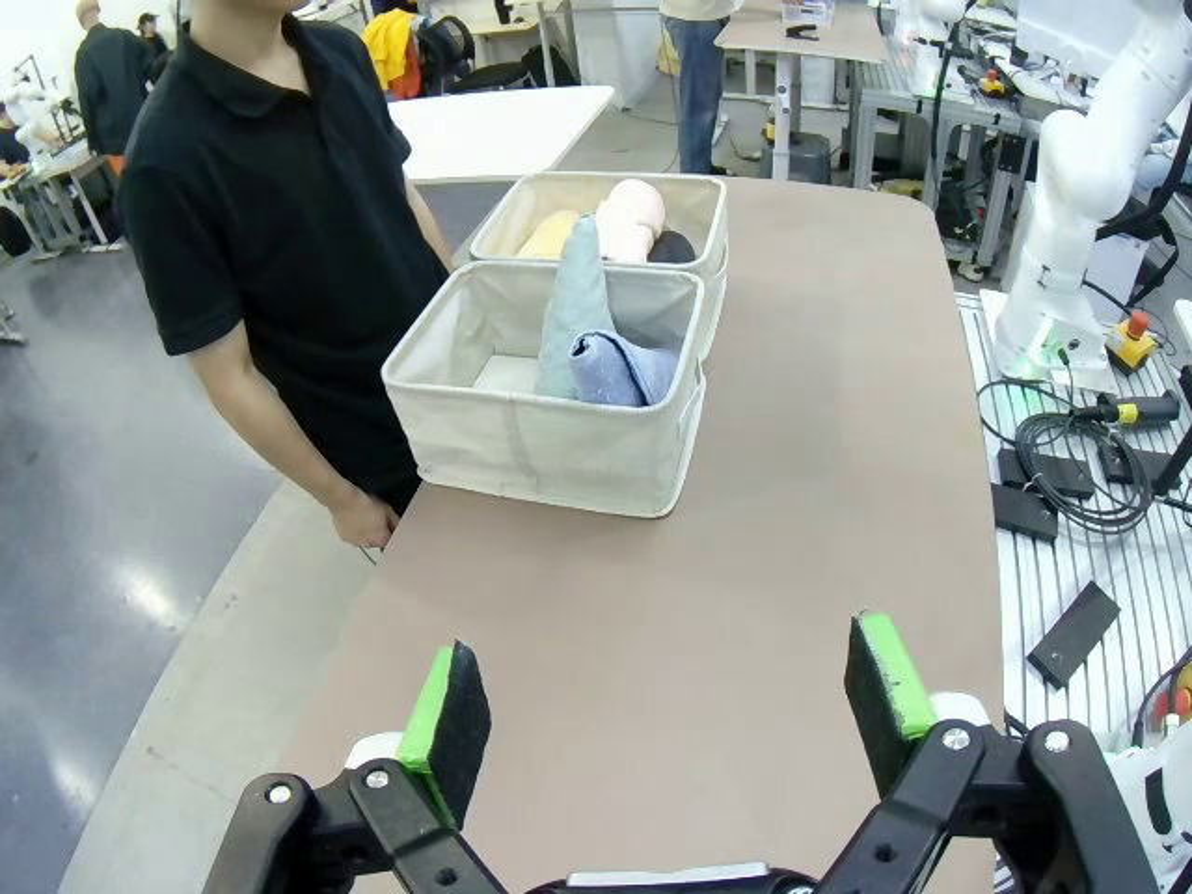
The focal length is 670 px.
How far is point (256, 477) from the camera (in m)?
2.000
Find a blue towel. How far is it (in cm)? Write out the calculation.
Pixel: (623, 373)
Edge pixels: (619, 405), (625, 340)
Apparent size = sqrt((625 - 619)^2 + (405 - 340)^2) = 65 px
True size ≈ 5.7 cm
Distance from the camera = focal length * true size / apparent size = 670 * 5.7 / 65 = 58.8 cm
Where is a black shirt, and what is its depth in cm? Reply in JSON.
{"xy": [267, 213], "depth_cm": 62.4}
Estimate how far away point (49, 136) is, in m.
3.105
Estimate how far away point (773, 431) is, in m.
0.706
